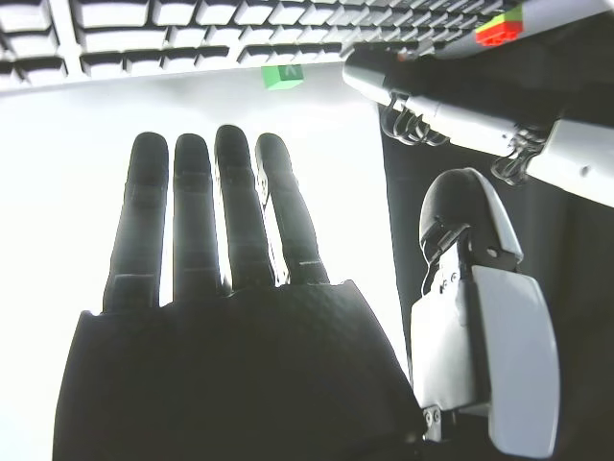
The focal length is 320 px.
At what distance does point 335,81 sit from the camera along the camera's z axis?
0.455 metres

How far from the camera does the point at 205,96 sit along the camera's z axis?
0.379 metres

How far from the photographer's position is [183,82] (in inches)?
14.38

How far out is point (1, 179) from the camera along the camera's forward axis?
309mm

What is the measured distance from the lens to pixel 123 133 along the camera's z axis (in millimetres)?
348

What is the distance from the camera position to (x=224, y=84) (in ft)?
1.266

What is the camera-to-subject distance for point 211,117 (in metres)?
0.386

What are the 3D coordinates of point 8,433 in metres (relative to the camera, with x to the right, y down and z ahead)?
(-0.349, 0.203, 0.343)

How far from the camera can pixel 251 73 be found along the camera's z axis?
398 millimetres

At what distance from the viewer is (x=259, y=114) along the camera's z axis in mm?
412
